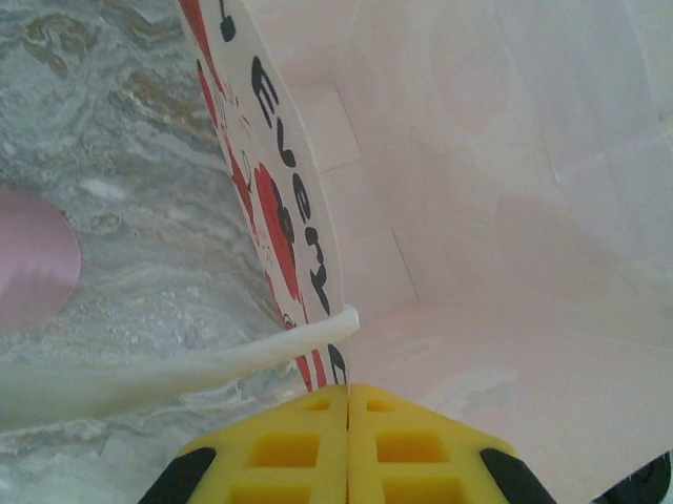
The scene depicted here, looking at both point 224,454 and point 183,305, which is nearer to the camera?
point 224,454

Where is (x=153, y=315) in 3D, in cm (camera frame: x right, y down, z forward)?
(-14.7, 4.9, 32.0)

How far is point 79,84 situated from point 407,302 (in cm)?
31.5

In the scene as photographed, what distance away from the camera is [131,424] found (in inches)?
12.32

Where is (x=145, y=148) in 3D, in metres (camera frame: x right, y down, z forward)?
(-0.155, -0.082, 0.324)

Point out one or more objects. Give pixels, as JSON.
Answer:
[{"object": "white rope handle", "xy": [189, 373]}]

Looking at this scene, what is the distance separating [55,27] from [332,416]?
38.4cm

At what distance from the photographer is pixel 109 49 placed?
322 millimetres

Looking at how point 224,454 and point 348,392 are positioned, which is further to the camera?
point 348,392

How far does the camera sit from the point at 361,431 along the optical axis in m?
0.068

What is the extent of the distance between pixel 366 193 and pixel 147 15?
22.8 cm

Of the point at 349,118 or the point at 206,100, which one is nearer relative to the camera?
the point at 206,100

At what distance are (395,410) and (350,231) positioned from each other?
0.279 m

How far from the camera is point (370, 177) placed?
0.356 metres

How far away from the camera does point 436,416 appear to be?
0.240 feet

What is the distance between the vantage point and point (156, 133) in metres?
0.326

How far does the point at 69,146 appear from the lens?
0.313 metres

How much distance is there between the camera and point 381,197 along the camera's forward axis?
0.356 metres
